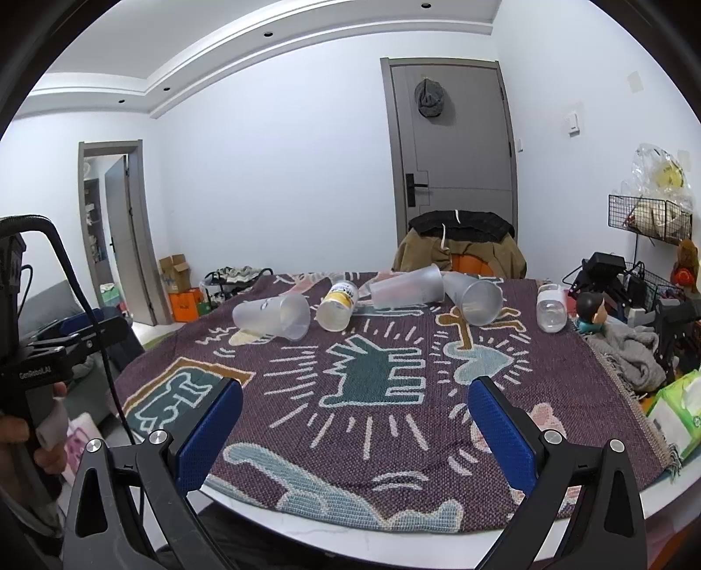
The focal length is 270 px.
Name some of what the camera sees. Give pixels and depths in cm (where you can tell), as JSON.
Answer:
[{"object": "small clear bottle", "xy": [550, 308]}, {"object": "frosted cup", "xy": [272, 316], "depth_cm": 45.6}, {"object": "figurine", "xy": [591, 312]}, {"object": "tissue pack", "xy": [676, 407]}]

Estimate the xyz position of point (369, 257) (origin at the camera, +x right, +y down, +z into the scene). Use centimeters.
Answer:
(10.7, -33.0, 198.3)

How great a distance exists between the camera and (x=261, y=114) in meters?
1.695

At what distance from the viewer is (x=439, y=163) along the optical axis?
1625mm

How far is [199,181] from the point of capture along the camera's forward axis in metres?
2.005

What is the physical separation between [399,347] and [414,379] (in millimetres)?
87

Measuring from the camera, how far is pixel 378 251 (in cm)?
195.6

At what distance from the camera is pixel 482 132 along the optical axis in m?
1.459

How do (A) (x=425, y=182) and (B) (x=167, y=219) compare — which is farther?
(B) (x=167, y=219)

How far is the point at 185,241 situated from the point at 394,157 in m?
2.093

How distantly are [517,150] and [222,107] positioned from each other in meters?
2.397

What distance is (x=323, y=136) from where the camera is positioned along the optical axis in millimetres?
1699

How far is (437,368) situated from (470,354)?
63 mm

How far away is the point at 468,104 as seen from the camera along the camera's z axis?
4.580 ft

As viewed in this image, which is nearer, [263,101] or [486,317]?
[486,317]

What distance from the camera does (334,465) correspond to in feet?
0.763

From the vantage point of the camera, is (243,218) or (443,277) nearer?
(443,277)

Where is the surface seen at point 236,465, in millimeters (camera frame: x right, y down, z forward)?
(-125, 173, 227)
